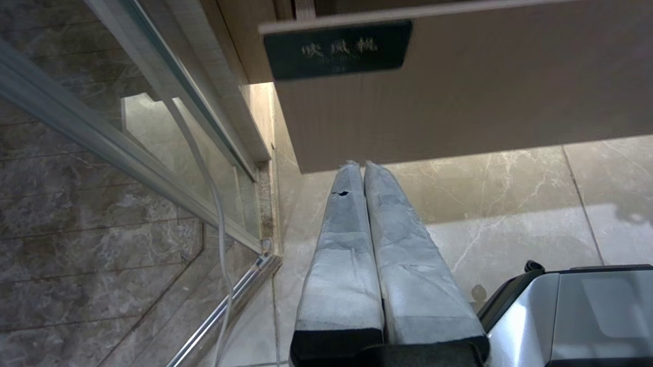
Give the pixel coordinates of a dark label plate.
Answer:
[339,49]

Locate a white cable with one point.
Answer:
(221, 228)

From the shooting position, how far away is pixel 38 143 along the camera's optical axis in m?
0.613

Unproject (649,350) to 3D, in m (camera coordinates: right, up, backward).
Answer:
(0.305, -0.158, -0.326)

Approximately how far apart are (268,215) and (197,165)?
0.781 feet

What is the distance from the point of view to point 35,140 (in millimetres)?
615

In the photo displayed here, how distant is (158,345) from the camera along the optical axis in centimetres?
49.9

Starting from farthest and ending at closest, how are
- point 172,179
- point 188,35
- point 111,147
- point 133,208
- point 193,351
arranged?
point 133,208, point 193,351, point 188,35, point 172,179, point 111,147

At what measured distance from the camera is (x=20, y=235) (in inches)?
22.03

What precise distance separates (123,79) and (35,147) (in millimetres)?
541

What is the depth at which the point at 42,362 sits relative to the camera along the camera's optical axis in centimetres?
49.5

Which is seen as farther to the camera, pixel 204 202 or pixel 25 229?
pixel 25 229

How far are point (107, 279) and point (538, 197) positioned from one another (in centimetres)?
70.1

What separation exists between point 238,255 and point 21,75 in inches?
16.03

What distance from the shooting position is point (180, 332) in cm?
50.4

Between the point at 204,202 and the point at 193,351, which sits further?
the point at 193,351

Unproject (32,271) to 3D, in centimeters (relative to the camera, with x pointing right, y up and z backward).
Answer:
(-44.8, -13.5, -53.8)

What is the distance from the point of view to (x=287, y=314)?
0.532 metres

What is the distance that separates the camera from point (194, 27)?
0.306m
